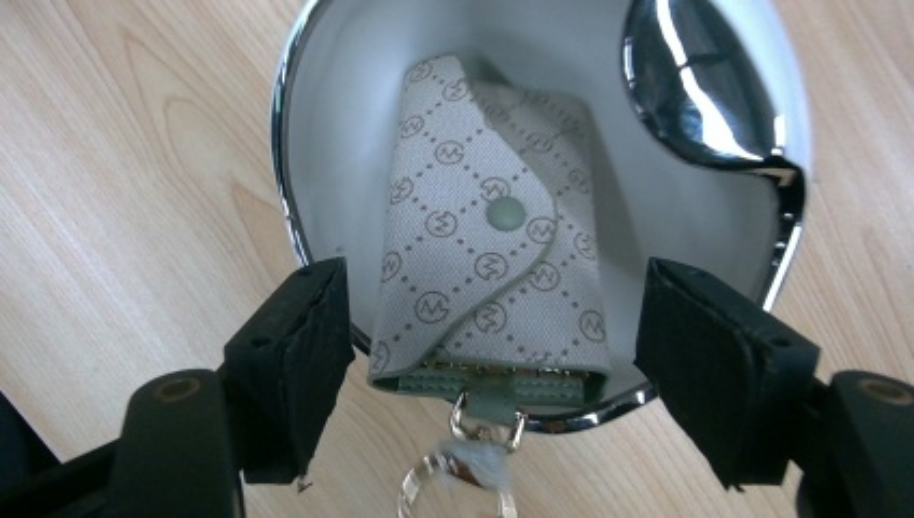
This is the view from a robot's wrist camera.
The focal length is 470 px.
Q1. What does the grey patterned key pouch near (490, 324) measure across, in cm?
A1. around 5.2 cm

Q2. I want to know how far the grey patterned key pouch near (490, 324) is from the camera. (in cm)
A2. around 11.3 cm

